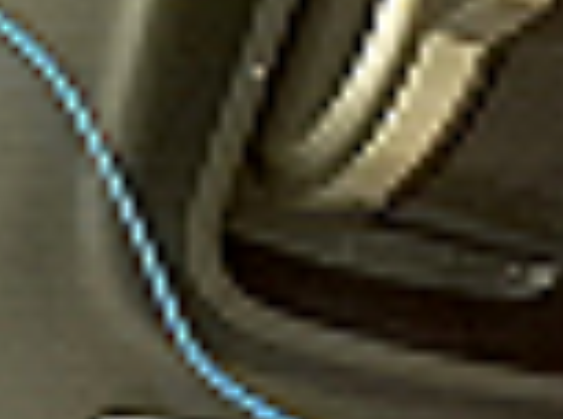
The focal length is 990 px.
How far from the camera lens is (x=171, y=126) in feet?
1.082

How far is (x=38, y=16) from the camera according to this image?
31.1 centimetres

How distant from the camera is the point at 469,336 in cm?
38.9

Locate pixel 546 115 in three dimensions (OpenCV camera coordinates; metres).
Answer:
(0.069, -0.025, 0.279)

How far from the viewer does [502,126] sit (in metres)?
0.278

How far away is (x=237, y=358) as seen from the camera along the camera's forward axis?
14.14 inches

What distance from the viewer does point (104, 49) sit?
1.054ft

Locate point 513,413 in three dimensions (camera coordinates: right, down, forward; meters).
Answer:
(0.091, 0.082, 0.407)

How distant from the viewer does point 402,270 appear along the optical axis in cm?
42.0

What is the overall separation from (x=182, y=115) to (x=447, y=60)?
0.327ft

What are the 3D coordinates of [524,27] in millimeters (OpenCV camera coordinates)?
(58, -44, 255)

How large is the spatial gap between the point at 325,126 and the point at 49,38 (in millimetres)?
96

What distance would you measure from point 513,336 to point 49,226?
19.1 centimetres

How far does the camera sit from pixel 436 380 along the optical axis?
0.360 meters

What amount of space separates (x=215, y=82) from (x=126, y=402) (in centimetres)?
11.9

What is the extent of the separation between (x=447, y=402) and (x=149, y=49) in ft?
0.596

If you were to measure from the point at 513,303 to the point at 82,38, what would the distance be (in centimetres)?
22.0

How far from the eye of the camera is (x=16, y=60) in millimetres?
309
